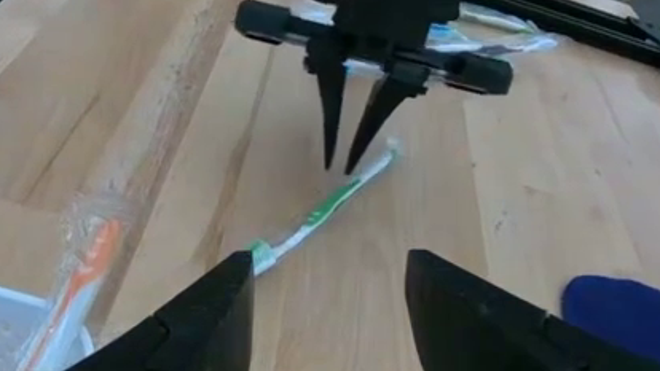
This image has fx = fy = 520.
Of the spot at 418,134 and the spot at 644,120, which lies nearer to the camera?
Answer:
the spot at 418,134
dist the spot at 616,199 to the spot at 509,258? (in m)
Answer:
0.160 meters
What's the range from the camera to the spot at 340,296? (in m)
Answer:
0.323 meters
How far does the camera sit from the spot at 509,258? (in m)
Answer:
0.392 meters
